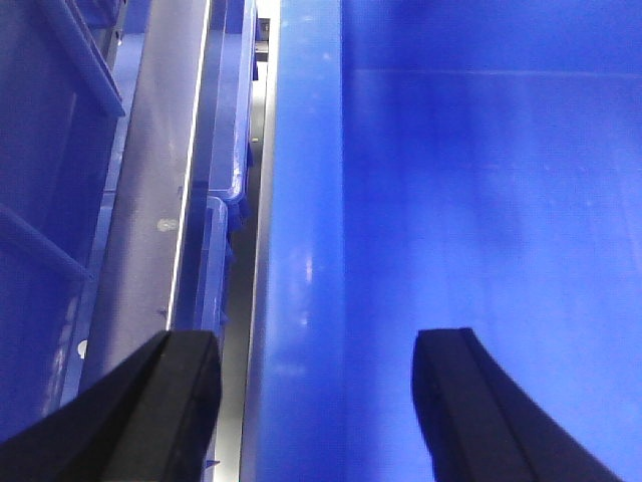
- front-most of the point at (356, 160), the point at (562, 407): point at (562, 407)
- the point at (349, 409) distance to camera (mm): 251
- the point at (590, 18) depth (mm): 275
